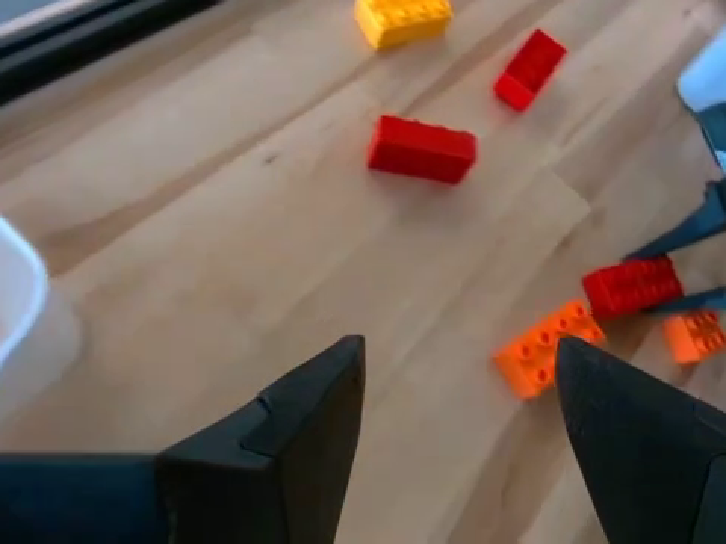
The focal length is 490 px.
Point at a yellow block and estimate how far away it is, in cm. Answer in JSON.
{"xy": [415, 23], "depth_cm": 34.4}
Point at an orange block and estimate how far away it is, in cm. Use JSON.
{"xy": [527, 357], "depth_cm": 28.1}
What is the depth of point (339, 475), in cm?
8.5
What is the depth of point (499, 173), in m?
0.345
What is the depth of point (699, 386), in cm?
34.0
